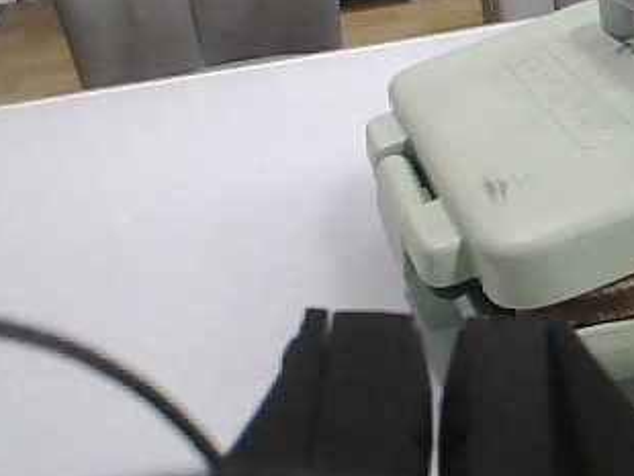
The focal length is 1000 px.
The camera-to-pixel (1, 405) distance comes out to 55.3 cm.
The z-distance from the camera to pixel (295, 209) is 68.8 cm.
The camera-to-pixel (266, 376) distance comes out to 53.8 cm.
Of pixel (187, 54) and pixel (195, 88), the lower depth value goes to pixel (195, 88).
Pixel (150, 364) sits 56.4 cm from the camera.
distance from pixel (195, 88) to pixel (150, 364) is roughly 39.3 cm
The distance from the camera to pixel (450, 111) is 54.8 cm.
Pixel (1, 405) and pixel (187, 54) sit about 131.3 cm from each other.
